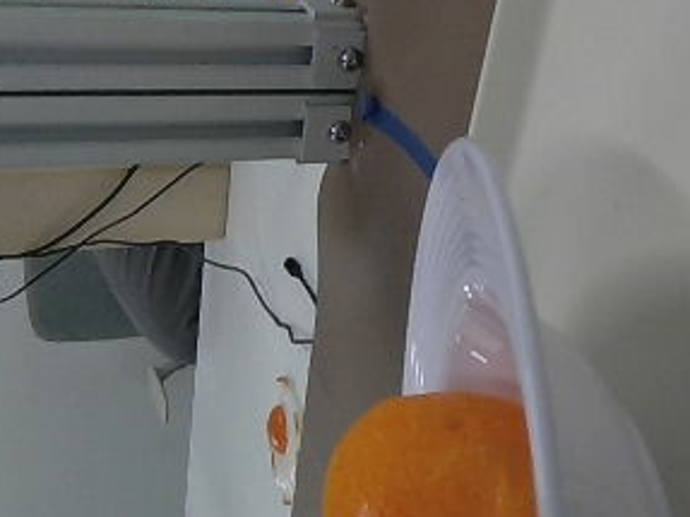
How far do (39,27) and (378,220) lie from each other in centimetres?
15.0

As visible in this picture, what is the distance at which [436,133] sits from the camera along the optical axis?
0.402 m

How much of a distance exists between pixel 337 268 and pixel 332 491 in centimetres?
29.3

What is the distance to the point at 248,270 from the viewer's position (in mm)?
1118

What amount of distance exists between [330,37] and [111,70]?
0.086 metres

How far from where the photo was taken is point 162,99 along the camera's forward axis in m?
0.443

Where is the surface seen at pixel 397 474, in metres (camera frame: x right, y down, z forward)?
(0.010, 0.040, 0.212)

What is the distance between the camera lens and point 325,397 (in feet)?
1.789

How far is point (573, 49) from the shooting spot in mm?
305

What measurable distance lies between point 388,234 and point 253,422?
2.258ft

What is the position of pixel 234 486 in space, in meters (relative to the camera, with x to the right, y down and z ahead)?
(-0.112, 0.235, 1.199)

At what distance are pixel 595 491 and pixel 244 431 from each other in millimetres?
983

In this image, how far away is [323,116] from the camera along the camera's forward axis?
0.464 m

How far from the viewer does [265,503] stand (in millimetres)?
1068

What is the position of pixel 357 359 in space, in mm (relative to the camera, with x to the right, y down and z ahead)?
(6, 44, 499)

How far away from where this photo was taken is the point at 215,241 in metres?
1.269

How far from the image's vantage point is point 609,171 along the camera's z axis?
291 millimetres

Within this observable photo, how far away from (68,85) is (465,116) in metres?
0.155
